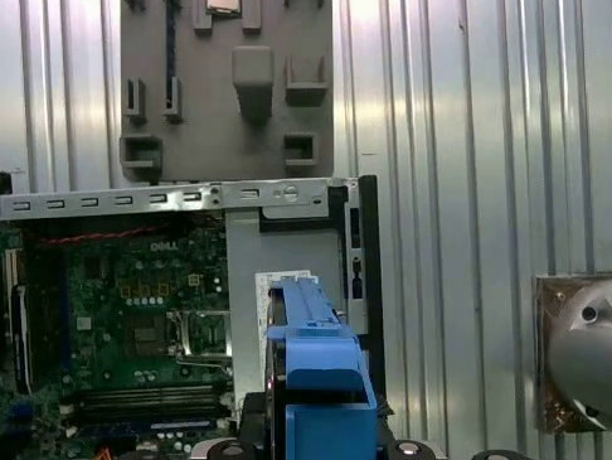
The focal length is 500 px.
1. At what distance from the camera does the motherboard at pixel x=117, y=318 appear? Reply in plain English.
Roughly 471 millimeters from the viewpoint.
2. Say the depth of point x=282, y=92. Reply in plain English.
Depth: 489 millimeters.
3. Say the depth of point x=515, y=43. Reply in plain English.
Depth: 515 millimeters.
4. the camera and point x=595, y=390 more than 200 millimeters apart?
Yep
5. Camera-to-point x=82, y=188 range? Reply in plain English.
I'd say 485 millimeters.
